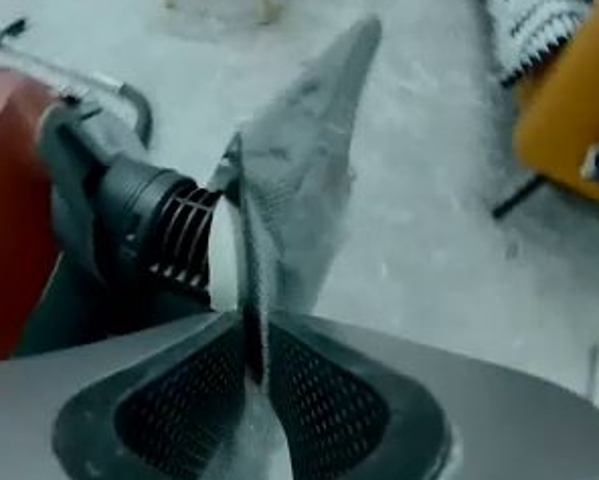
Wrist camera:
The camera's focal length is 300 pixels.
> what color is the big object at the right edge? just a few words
yellow-orange
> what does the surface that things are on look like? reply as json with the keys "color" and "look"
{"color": "pale grey-white", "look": "slightly mottled"}
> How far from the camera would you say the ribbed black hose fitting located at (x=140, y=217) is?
Approximately 11.1 cm
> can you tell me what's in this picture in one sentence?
a gripper with dark textured pads is closed on a thin grey, pointed piece of material, with a dark ribbed part and something red on the left and a yellow-orange object on the right, over a pale surface.
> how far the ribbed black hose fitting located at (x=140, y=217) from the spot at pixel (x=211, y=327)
Approximately 5.1 cm
